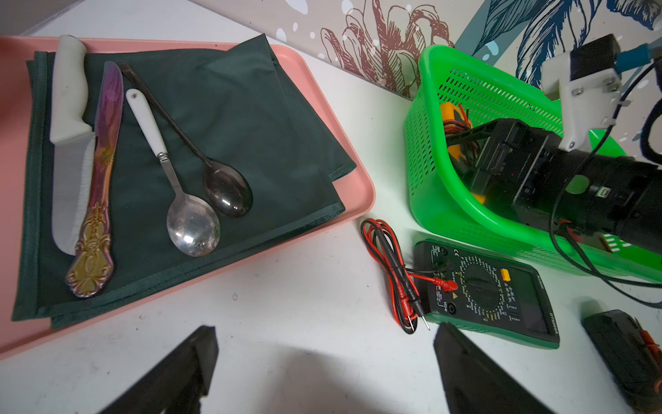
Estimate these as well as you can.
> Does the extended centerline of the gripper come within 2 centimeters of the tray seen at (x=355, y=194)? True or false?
False
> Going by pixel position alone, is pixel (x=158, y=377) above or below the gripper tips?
Below
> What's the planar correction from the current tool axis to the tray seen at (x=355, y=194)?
Right: 3.4 centimeters, then down: 3.0 centimeters
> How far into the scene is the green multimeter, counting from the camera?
24.7 centimeters
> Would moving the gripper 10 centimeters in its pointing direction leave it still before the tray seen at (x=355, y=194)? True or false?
True
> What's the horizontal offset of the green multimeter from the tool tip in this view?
Right: 18.5 centimeters
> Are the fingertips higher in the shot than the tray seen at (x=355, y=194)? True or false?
False
